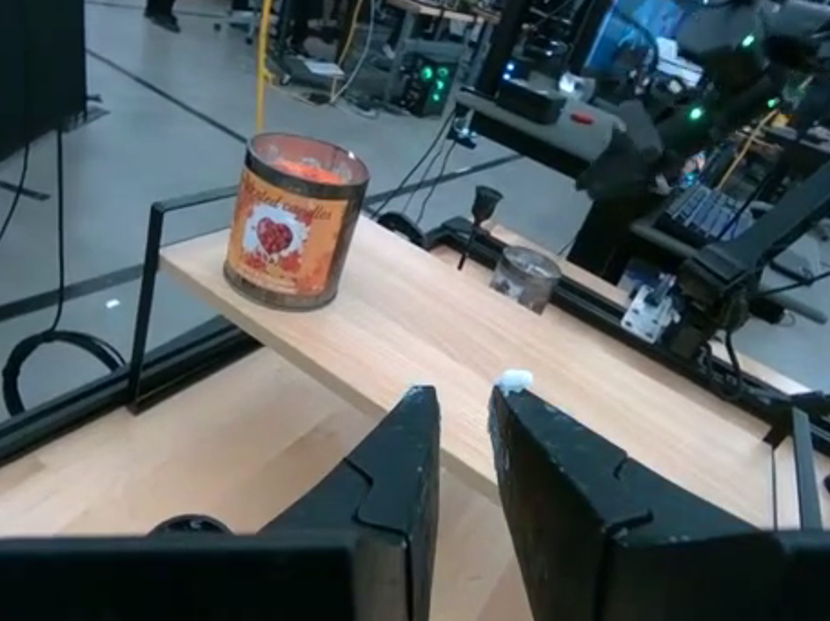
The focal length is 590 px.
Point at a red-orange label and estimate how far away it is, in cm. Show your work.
Location: (286, 224)
Endpoints: (233, 222), (335, 249)
Span in the image = √((335 - 233)² + (249 - 222)²) = 106 px
True span ≈ 6.4 cm
Distance from the camera = focal length · true span / span in the image = 590 · 6.4 / 106 = 35.6 cm
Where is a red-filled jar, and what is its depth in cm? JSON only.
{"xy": [302, 178], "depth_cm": 32.7}
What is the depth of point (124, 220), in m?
2.242
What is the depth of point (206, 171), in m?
2.777
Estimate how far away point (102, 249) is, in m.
2.051
